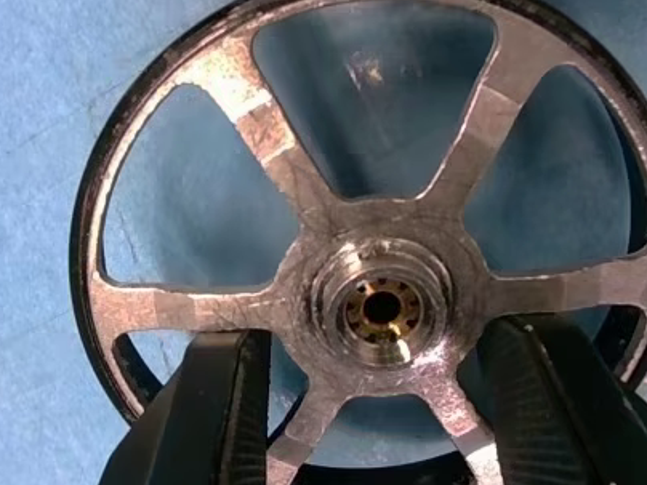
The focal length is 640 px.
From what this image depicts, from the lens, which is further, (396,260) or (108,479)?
(396,260)

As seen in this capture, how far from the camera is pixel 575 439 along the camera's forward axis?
0.225 ft

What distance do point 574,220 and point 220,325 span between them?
0.188 ft

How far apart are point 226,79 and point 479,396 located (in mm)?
63

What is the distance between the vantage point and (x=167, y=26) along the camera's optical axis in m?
0.111

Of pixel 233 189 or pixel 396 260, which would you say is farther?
pixel 233 189

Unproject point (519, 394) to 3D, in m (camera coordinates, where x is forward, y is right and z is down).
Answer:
(0.084, 0.026, 0.021)

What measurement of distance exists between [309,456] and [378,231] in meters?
0.043

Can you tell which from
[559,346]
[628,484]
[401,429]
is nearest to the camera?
[628,484]

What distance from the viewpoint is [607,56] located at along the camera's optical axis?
0.090 meters

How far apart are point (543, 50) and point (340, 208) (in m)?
0.036

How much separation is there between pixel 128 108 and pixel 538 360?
0.068 meters

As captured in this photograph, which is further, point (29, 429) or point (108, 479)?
point (29, 429)

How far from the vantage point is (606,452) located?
0.066 metres

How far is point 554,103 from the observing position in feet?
0.317

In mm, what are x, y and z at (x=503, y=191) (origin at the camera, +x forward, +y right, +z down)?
(99, 28, -8)

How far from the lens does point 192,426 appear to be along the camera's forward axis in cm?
7.1

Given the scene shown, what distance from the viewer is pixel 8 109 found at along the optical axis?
0.125 metres

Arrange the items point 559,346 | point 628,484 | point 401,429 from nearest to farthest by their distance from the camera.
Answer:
point 628,484
point 559,346
point 401,429

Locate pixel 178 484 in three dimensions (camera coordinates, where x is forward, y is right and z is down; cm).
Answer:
(6.4, -1.5, 2.5)

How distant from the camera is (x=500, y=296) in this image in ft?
0.308

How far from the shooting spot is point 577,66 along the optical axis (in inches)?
3.52

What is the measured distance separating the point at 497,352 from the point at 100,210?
65mm
